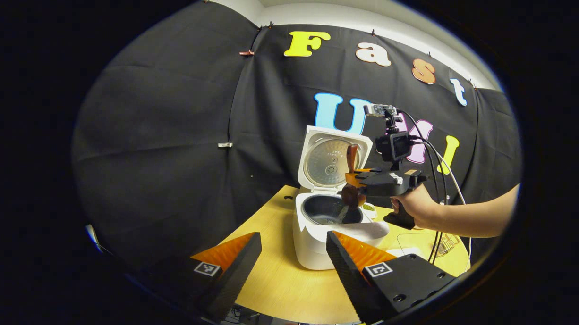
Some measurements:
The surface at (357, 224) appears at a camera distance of 31.7 cm.
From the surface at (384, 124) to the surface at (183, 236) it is 139.0 cm.
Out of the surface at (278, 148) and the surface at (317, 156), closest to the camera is the surface at (317, 156).
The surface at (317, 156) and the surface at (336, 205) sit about 22.5 cm from each other.
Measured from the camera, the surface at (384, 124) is 72.9 cm away.
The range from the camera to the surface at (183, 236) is 61.9 cm.
